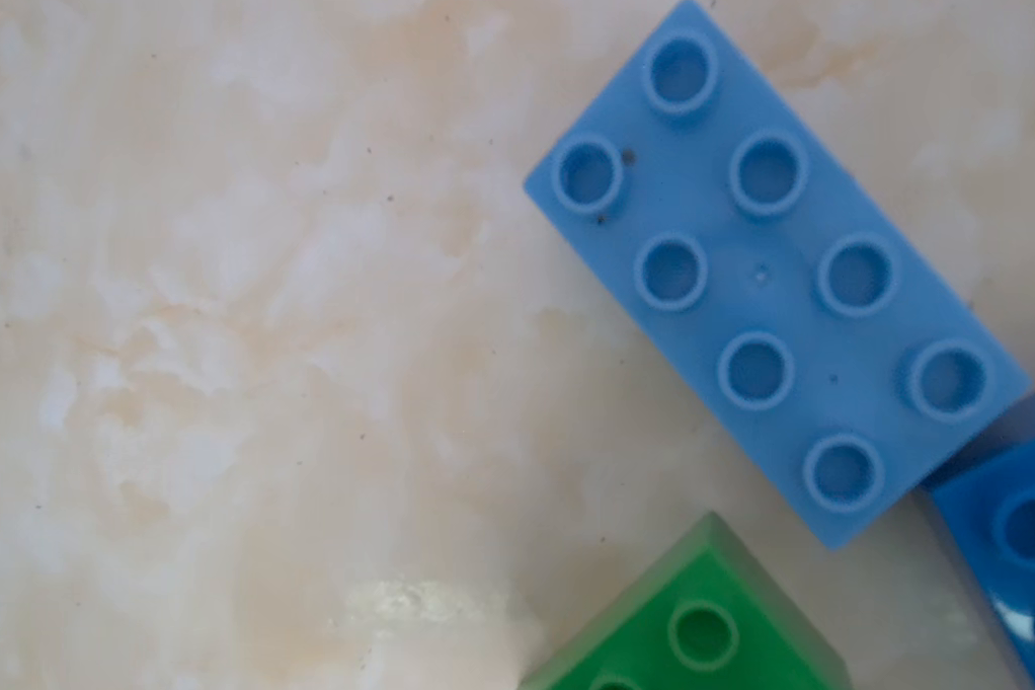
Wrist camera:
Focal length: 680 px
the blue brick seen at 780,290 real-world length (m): 0.062
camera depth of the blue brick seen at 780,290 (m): 0.088
